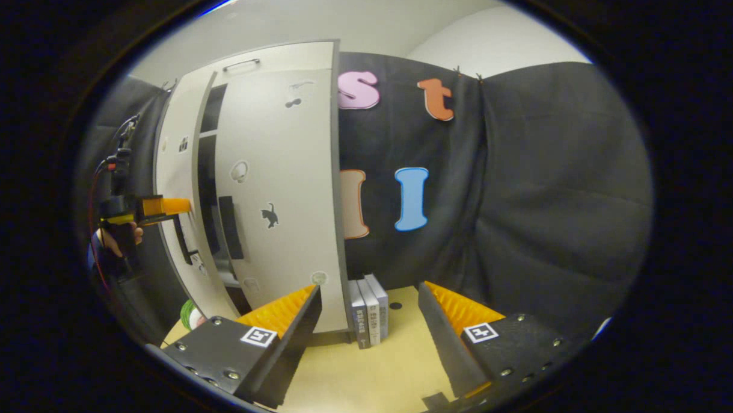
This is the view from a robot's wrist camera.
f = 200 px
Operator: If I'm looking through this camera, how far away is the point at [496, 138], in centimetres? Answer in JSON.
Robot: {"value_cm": 72.7}
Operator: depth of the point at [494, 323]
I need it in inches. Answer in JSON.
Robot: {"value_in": 2.5}
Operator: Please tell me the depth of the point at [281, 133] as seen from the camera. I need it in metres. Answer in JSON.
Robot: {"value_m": 0.372}
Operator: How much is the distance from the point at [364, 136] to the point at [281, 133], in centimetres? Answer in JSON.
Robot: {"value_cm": 43.4}
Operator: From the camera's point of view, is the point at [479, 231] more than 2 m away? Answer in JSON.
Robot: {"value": false}
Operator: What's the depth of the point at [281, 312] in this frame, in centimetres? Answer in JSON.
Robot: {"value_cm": 9.6}
